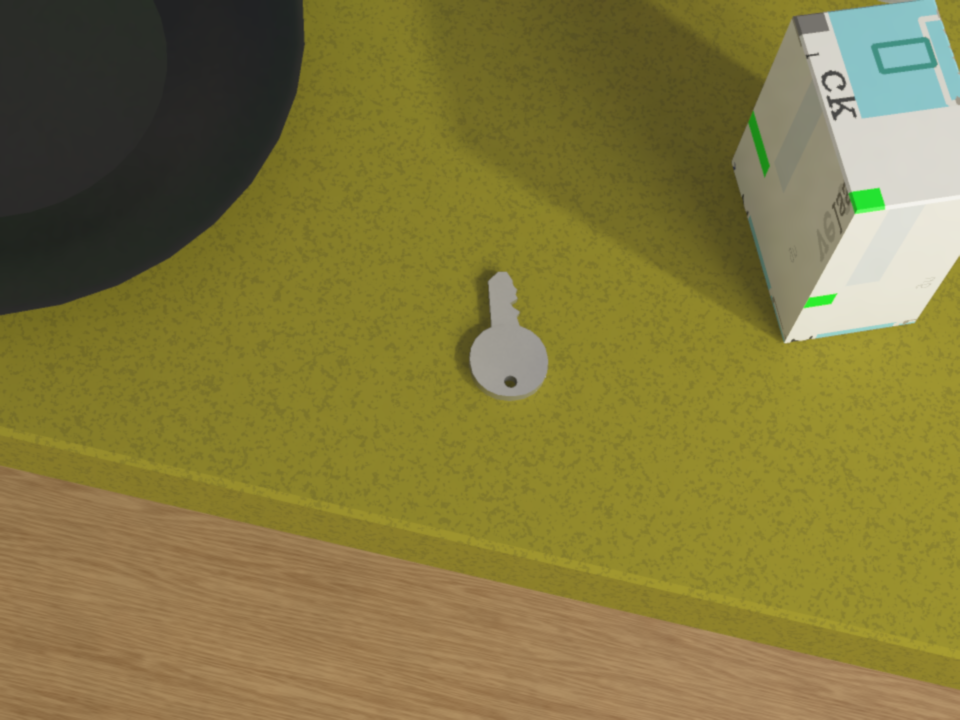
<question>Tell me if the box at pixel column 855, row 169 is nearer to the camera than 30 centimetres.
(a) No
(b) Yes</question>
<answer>(a)</answer>
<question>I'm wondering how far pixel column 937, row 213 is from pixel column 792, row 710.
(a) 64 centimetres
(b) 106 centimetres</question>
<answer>(b)</answer>
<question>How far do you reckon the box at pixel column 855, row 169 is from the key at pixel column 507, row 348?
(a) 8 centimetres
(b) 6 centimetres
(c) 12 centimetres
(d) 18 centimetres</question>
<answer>(c)</answer>
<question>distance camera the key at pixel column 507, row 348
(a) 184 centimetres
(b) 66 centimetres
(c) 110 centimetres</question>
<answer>(b)</answer>
